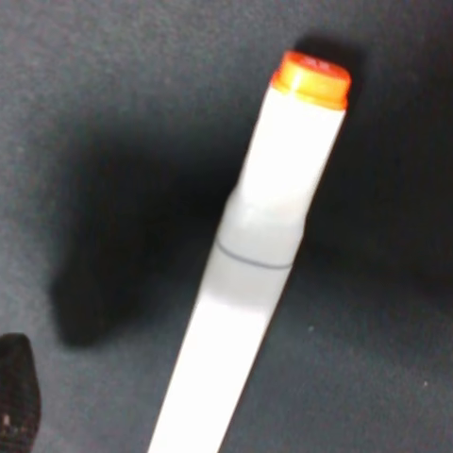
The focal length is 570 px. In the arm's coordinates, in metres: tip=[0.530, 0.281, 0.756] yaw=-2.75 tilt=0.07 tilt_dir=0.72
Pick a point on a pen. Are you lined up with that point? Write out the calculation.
Pen: pixel (254, 265)
Where the gripper would land: (266, 344)
Gap right in the picture ~ -0.002 m
Gap up in the picture ~ 0.030 m
Picture right, in the arm's axes = (cos(yaw), sin(yaw)) = (cos(-2.75), sin(-2.75)) = (-0.924, -0.382)
Picture up, in the arm's axes = (-sin(yaw), cos(yaw)) = (0.382, -0.924)
Move = gap right * picture right + gap up * picture up = -0.002 * (-0.924, -0.382) + 0.030 * (0.382, -0.924) = (0.013, -0.027) m
New position = tip + move = (0.530, 0.281) + (0.013, -0.027) = (0.543, 0.254) m
Length of the move = sqrt(0.013**2 + (-0.027)**2) = 0.030 m
Lined up (within 0.02 m)? 0.030 >= 0.02, so no
